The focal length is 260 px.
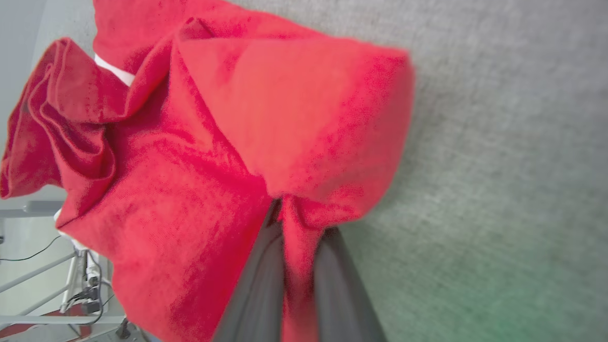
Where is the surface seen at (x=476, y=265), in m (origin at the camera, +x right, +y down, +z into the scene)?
(0.055, 0.030, 0.081)

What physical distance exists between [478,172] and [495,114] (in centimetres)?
1.9

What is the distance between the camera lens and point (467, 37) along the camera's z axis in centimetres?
8.3

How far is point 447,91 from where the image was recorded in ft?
0.278

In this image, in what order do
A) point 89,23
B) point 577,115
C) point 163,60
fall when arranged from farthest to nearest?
point 89,23
point 163,60
point 577,115

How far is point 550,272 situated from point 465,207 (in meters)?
0.028

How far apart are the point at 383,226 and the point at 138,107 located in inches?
5.46

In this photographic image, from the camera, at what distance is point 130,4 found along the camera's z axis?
0.466ft

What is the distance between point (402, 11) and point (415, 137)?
0.047 meters

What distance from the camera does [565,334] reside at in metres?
0.070

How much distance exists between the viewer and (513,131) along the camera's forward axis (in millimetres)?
76

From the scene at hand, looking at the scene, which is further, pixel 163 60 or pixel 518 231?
pixel 163 60

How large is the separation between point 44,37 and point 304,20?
40.9cm

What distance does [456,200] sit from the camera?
0.273ft

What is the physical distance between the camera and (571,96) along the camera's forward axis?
0.230 ft

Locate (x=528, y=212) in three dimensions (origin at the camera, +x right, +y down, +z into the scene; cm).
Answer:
(6.6, 1.2, 7.4)

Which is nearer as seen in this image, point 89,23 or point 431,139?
point 431,139

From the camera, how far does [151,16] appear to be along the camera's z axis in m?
0.139

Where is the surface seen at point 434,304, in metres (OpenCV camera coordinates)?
(0.045, 0.046, 0.087)

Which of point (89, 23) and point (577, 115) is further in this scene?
point (89, 23)

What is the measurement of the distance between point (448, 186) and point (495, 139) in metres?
0.019

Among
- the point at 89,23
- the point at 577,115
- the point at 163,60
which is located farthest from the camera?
the point at 89,23

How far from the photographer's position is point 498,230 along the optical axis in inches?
3.07
